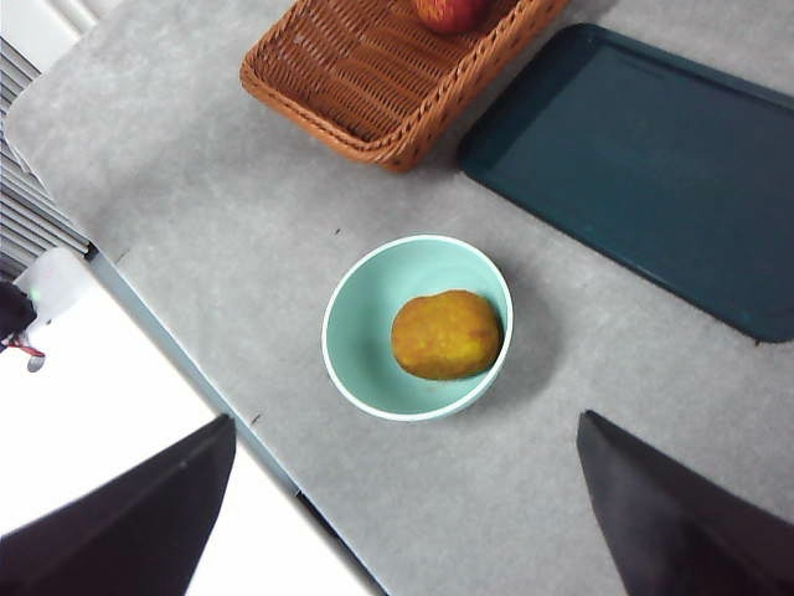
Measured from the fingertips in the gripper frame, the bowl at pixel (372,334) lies 24 mm left, 92 mm down and 246 mm forward.
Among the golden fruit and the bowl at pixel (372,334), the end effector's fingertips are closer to the golden fruit.
